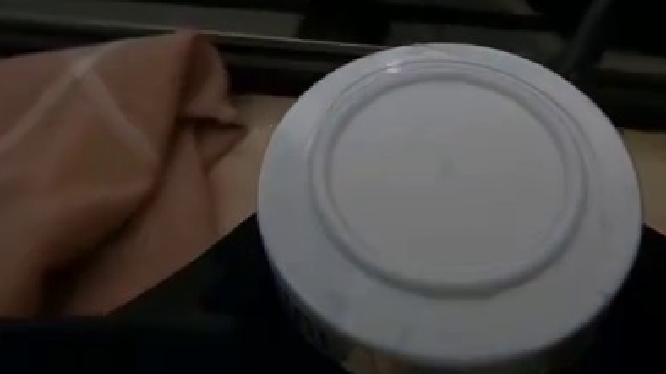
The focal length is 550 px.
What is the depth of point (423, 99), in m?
0.081
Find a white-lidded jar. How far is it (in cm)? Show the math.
Location: (450, 200)
Opposite edges: (317, 83), (572, 338)
Span in the image = sqrt((572 - 317)^2 + (338 - 83)^2) = 361 px
Actual span: about 4.9 cm
Depth = focal length * actual span / span in the image = 550 * 4.9 / 361 = 7.5 cm
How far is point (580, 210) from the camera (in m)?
0.069
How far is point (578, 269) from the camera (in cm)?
6.6
